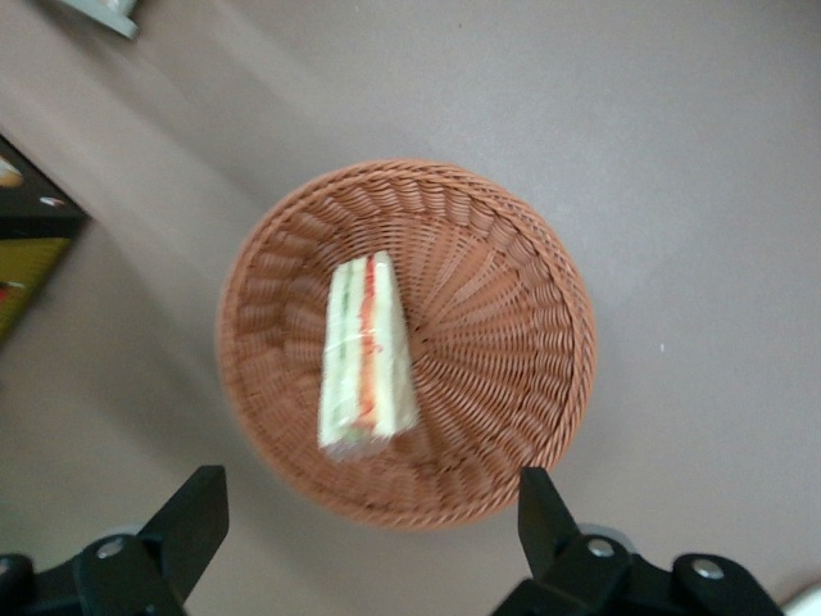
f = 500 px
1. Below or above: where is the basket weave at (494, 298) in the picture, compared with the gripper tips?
above
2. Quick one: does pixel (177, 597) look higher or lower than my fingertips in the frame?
lower
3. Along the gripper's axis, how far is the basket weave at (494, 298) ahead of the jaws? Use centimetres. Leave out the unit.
24.8
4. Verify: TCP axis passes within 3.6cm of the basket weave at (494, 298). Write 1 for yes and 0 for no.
0
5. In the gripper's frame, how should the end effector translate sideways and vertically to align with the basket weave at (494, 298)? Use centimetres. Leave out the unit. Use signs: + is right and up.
[7.9, 2.5]
